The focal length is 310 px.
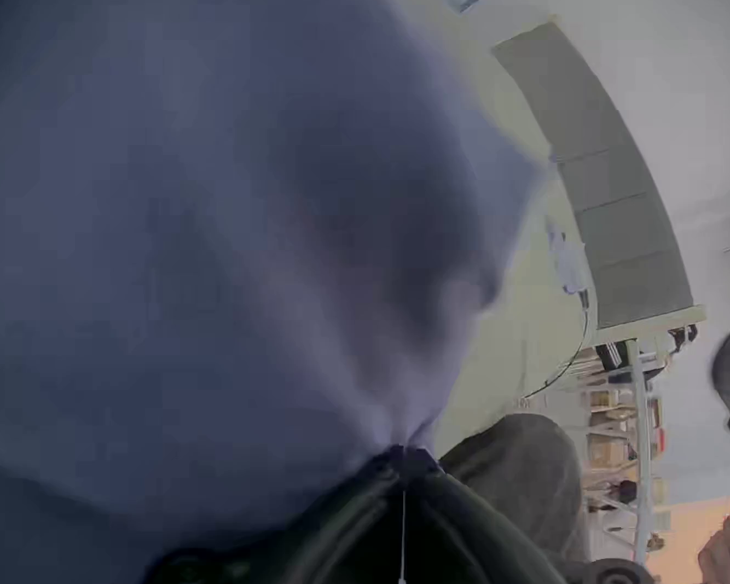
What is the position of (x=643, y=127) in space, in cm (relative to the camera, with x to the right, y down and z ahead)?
(76.7, -51.1, 56.4)

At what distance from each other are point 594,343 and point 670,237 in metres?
0.365

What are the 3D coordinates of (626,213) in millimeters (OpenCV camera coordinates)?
(677, -232, 609)

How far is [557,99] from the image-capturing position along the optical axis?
2.417ft

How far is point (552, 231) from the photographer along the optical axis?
0.546 m

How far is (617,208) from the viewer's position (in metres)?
0.625

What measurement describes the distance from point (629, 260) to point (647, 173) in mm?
265

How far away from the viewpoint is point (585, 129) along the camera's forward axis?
682 millimetres

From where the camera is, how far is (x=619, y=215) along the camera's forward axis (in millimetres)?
623

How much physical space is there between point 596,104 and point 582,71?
15.7cm

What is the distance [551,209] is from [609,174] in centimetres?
30.5

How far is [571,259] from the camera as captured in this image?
0.583 meters

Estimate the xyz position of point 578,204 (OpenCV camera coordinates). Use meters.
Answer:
(0.572, -0.257, 0.697)

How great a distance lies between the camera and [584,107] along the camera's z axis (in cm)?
68.1

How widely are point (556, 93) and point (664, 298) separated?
0.707 meters

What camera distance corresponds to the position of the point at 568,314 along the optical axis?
1.651ft

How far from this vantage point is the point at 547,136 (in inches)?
29.84

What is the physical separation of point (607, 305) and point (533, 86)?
2.465 feet
